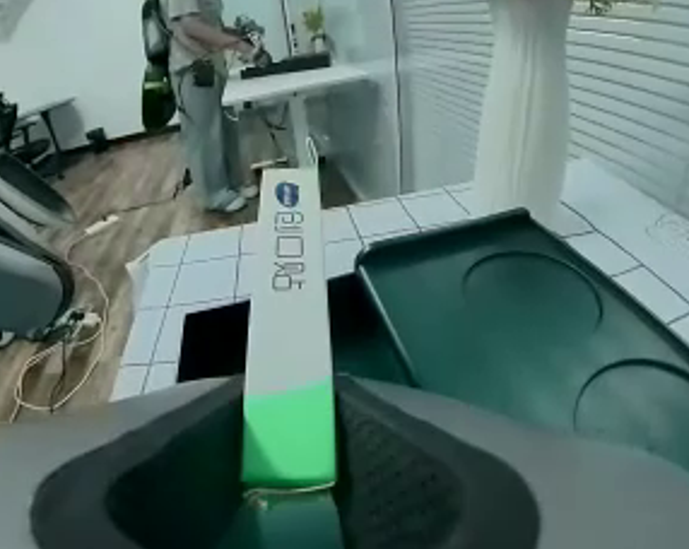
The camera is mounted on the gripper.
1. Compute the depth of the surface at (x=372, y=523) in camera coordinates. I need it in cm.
8.8 cm from the camera.
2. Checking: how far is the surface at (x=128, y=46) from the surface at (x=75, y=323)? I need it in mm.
Best guess: 3179 mm.
